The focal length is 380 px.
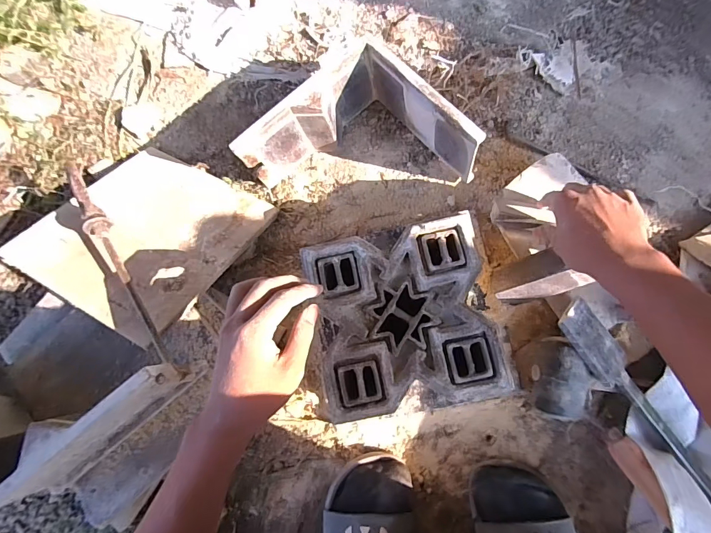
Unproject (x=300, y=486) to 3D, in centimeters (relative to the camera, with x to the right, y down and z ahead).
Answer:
(-7.5, 30.3, 54.5)

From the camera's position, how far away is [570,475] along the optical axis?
497 millimetres

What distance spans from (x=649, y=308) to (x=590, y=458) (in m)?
0.29

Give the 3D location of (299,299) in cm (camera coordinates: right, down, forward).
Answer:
(-5.3, 3.1, 37.2)

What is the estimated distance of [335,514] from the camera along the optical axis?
49.9 centimetres

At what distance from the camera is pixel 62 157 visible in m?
0.63

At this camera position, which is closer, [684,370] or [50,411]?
[684,370]

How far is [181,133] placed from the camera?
24.90 inches

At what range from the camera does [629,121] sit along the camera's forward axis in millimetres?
531

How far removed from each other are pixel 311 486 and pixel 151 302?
326mm

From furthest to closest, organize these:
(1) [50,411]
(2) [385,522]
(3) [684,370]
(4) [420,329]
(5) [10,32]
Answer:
1. (5) [10,32]
2. (1) [50,411]
3. (2) [385,522]
4. (4) [420,329]
5. (3) [684,370]

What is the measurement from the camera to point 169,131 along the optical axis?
635mm

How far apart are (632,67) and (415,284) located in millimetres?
482

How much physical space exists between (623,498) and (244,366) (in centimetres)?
50.7

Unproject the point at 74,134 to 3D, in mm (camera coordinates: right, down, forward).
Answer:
(-458, -217, 646)

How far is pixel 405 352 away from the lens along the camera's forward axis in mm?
422

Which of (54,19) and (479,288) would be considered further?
(54,19)

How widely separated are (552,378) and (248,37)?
679 mm

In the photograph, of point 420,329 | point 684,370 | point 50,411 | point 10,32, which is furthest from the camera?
point 10,32

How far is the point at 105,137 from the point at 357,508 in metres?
0.68

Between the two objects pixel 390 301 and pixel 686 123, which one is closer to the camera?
pixel 390 301

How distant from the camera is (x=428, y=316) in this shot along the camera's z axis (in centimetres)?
41.5

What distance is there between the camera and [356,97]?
562 millimetres
